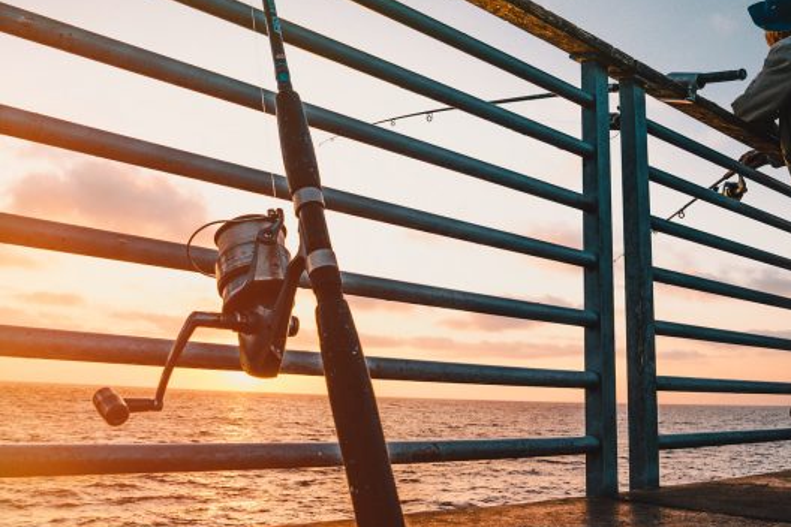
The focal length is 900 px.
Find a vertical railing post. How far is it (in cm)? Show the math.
Pixel: (598, 291)
Edge pixels: (595, 65), (604, 493)
Apparent span = √((604 - 595)² + (493 - 65)²) = 428 px
True span ≈ 111.9 cm
Depth = focal length × true span / apparent span = 900 × 111.9 / 428 = 235.3 cm
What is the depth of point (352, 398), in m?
1.095
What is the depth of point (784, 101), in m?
2.902
